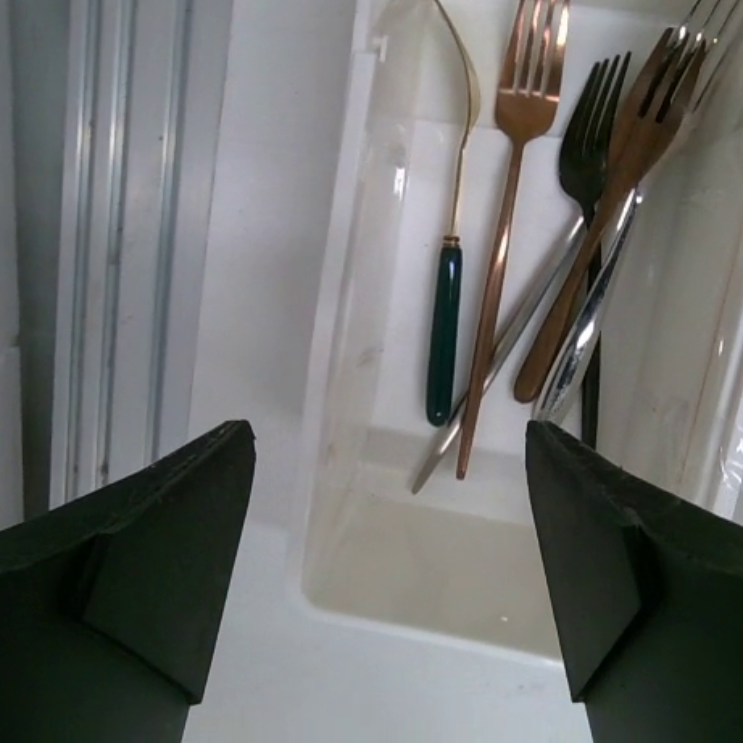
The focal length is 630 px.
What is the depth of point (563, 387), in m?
0.29
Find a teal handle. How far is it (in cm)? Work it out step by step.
Location: (448, 268)
Edge pixels: (437, 426), (451, 238)
Size in the image = √((451 − 437)² + (426 − 238)²) = 189 px
Actual size ≈ 8.7 cm
Depth = focal length × actual size / size in the image = 630 × 8.7 / 189 = 29.0 cm
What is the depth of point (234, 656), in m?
0.35
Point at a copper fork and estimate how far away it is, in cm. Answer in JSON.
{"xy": [531, 73], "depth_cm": 27.0}
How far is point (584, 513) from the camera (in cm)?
9.7
